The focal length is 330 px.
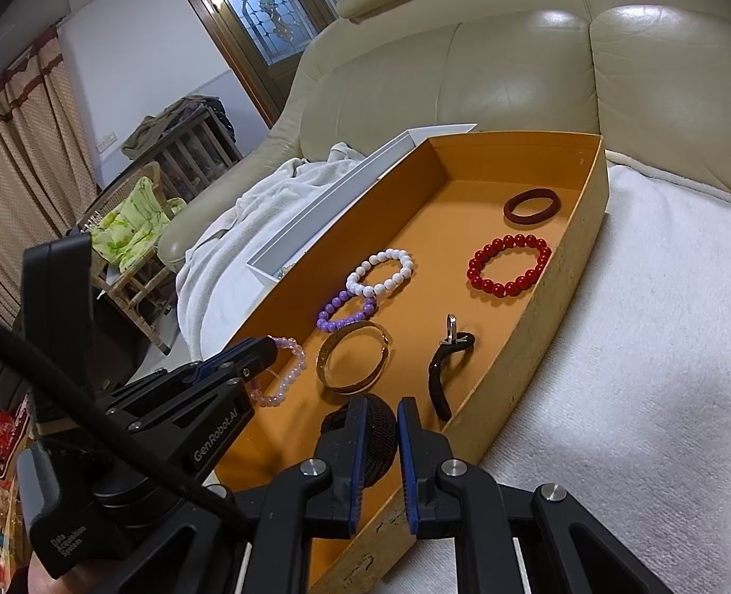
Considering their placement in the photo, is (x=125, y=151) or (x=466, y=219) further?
(x=125, y=151)

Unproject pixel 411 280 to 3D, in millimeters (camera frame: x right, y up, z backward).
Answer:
(39, 14, -274)

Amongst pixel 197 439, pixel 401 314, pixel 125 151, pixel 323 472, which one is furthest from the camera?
pixel 125 151

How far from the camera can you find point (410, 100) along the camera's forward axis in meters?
0.484

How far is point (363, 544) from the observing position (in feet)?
0.347

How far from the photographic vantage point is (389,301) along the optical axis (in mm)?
271

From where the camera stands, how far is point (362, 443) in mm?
90

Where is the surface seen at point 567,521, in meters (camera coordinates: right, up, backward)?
(0.046, -0.050, -0.049)

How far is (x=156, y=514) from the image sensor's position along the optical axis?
71 millimetres

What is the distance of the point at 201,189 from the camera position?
1765 millimetres

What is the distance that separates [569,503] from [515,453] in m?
0.101

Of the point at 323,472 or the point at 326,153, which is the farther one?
the point at 326,153

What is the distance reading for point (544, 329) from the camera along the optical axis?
0.523 ft

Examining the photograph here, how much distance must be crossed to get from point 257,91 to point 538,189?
289.9 centimetres

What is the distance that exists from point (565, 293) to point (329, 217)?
33.7 centimetres

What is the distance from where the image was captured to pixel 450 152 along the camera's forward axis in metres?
0.331

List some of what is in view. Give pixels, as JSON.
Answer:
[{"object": "dark braided bracelet", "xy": [373, 445]}]

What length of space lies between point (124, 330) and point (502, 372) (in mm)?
1955
